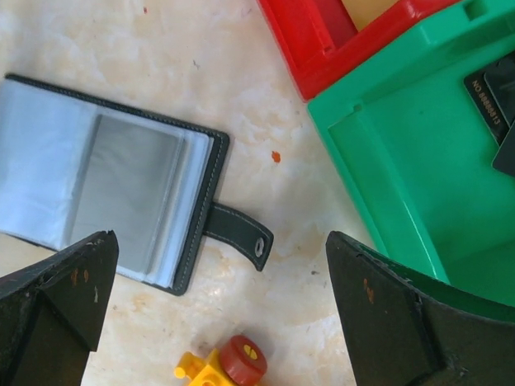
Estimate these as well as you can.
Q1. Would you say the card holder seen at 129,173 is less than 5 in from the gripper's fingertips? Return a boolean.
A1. True

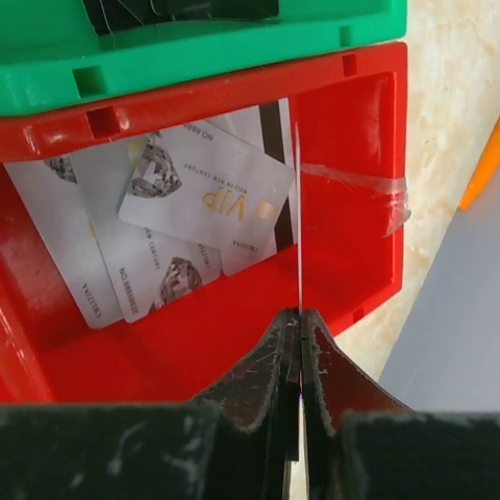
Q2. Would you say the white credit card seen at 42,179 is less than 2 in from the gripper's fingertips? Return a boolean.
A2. False

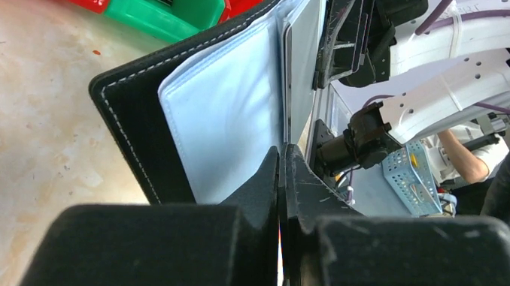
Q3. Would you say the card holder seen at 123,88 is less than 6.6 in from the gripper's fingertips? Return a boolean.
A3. True

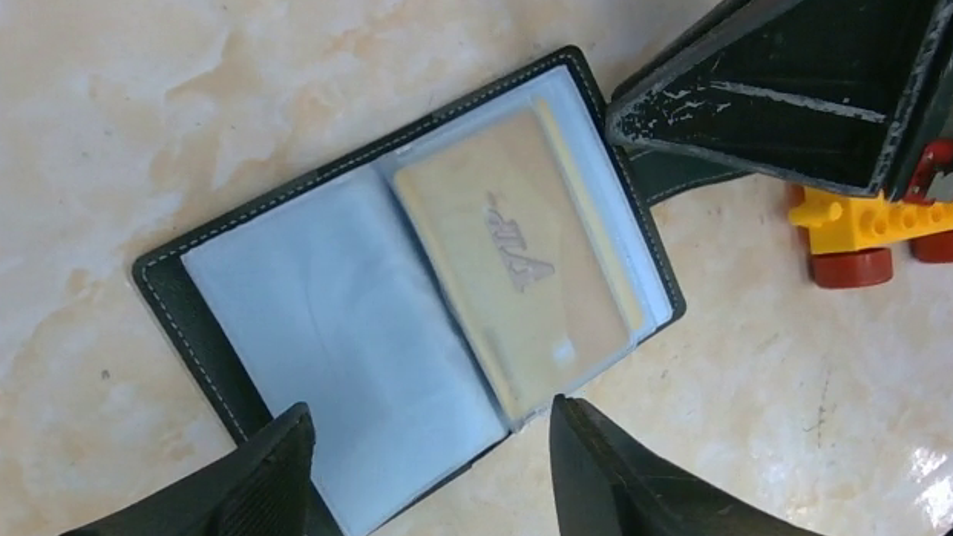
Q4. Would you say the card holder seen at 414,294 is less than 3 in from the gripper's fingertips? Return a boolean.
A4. True

